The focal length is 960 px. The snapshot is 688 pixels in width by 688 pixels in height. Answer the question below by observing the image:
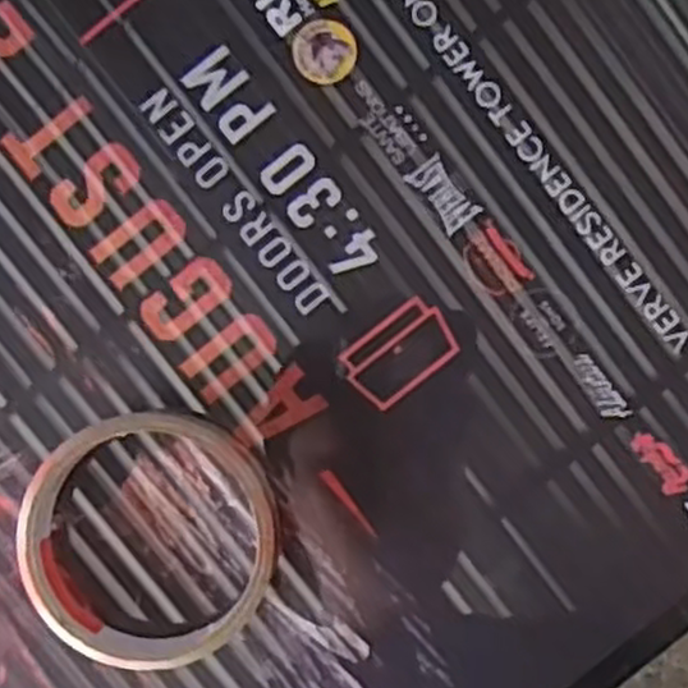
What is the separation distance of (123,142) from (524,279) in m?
0.152

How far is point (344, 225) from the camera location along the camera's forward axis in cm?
34.5

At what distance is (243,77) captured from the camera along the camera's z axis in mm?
348

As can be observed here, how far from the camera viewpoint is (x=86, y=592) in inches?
13.69

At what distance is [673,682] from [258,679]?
2.760 ft

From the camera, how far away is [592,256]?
33.9cm

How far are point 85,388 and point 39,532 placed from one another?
0.054m

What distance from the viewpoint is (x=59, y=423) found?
349mm

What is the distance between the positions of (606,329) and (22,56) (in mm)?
233

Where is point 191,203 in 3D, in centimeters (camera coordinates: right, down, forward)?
(-5.4, -5.0, 34.7)

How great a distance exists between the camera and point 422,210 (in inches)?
13.52

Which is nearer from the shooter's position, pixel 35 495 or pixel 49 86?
pixel 35 495

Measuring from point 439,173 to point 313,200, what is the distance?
45mm

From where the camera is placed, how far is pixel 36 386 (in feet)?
1.156

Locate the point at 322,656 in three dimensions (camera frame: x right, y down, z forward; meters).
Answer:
(-0.008, 0.112, 0.341)

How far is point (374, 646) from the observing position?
34.0 centimetres

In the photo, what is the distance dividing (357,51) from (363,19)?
11 millimetres

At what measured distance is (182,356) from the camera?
34.8cm

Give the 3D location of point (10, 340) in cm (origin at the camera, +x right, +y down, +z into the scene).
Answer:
(-12.1, -0.1, 35.3)
